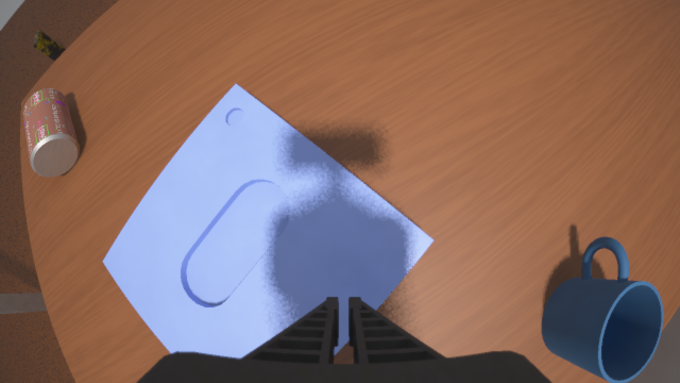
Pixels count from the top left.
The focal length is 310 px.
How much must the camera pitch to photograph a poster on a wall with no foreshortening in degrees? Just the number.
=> 78
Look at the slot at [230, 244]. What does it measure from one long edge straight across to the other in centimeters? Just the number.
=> 5
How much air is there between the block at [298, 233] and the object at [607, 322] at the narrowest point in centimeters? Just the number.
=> 14
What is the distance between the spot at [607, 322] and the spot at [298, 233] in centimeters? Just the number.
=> 31
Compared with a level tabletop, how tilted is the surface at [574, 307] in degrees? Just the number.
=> 90
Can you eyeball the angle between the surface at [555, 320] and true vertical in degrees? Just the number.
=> 0
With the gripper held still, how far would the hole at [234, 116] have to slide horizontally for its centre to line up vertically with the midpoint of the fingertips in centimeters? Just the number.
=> 17
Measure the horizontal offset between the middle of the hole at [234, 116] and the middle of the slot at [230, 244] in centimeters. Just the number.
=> 11
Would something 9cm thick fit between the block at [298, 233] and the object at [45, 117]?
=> yes
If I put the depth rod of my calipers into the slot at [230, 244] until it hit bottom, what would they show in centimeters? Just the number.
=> 1
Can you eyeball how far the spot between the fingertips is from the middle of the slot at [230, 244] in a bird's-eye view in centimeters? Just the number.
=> 10
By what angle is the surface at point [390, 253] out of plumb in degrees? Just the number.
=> 90
